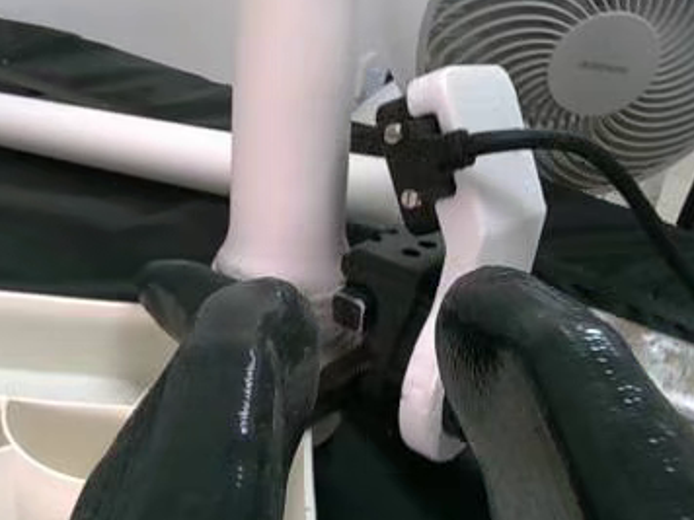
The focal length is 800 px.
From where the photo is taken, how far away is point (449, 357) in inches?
3.97

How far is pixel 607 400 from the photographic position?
0.221 ft

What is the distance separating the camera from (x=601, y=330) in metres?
0.079

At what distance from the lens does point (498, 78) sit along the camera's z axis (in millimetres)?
223

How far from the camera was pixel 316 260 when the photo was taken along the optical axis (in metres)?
0.277

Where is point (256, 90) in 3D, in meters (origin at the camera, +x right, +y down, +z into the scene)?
(-0.031, -0.058, 0.269)

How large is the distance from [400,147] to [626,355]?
153 millimetres

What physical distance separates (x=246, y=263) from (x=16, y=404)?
3.53 inches

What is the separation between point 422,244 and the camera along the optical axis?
252mm

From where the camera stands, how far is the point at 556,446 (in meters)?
0.066

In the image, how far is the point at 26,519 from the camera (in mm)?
214

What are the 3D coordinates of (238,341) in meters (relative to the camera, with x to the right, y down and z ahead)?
(-0.011, 0.008, 0.077)

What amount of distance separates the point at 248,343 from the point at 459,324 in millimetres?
29

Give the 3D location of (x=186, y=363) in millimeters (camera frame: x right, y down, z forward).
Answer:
(-15, 10, 73)

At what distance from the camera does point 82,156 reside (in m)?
0.430

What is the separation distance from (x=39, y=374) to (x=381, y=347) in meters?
0.115

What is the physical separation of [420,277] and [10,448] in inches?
4.89
